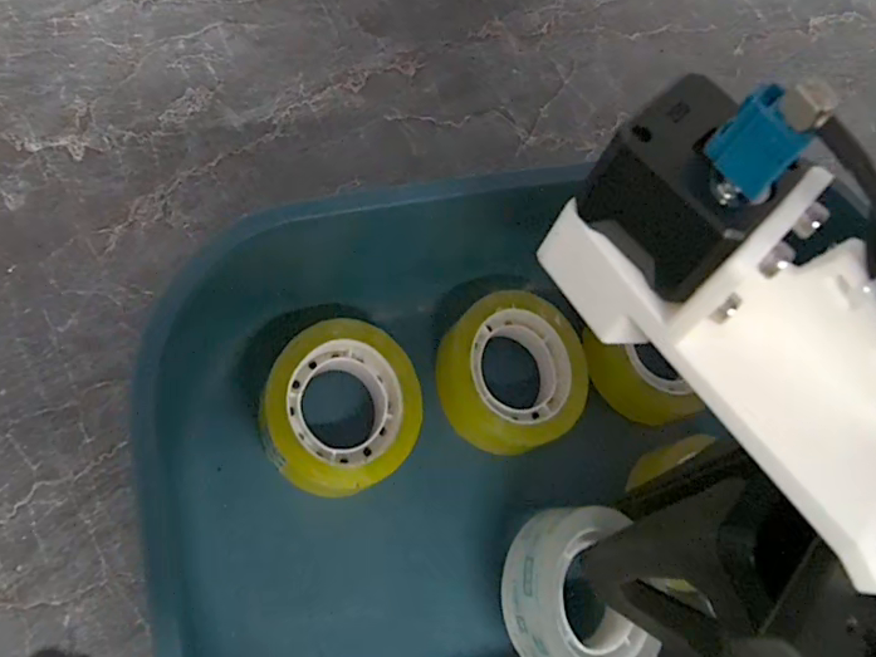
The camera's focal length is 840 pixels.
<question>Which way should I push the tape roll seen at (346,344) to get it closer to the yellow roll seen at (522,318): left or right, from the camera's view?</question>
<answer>right</answer>
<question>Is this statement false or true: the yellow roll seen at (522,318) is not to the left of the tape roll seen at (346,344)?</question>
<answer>true</answer>
